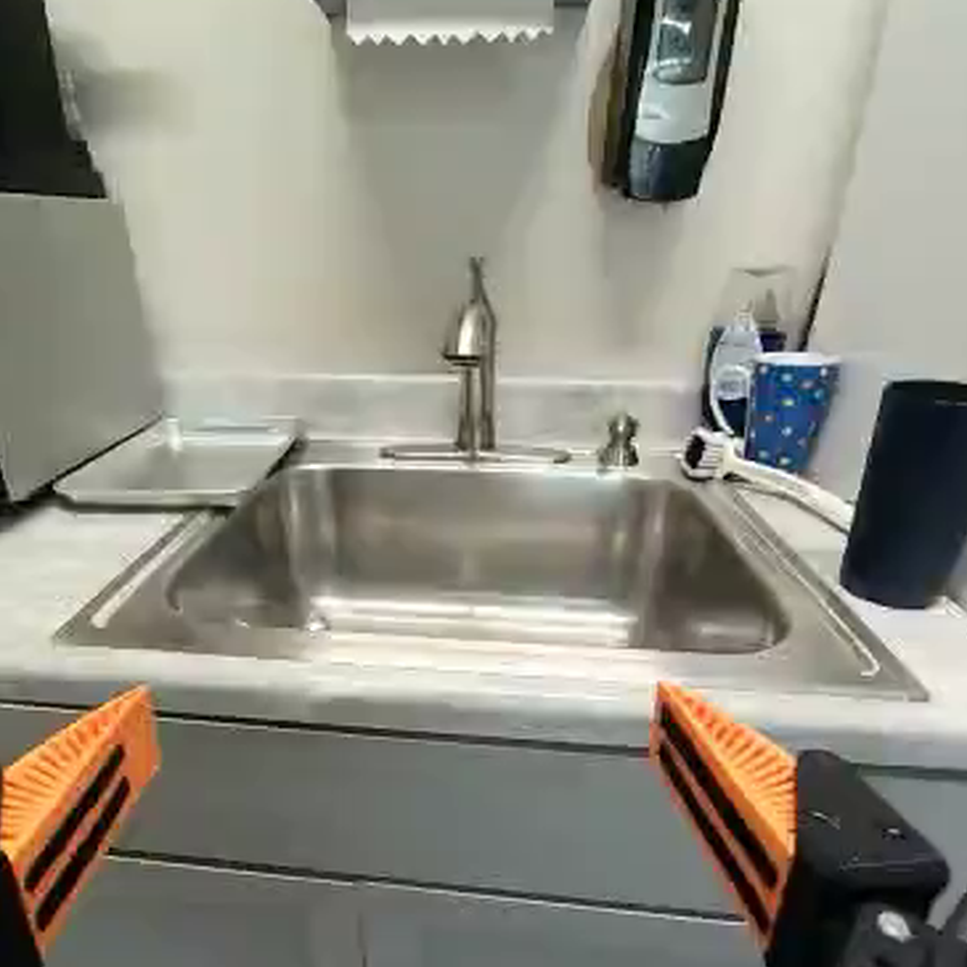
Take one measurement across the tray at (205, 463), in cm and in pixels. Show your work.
Real size: about 23.5 cm
Edge pixels: (86, 463), (276, 463)
Apparent size = 276 - 86 = 190 px
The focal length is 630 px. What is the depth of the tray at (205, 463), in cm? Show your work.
Distance = focal length * real size / apparent size = 630 * 23.5 / 190 = 77.9 cm
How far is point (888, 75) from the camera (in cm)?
64.6
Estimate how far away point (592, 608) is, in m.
0.855
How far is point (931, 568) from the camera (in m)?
0.487
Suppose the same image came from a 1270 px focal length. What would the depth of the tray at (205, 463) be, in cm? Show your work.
Distance = focal length * real size / apparent size = 1270 * 23.5 / 190 = 157.1 cm
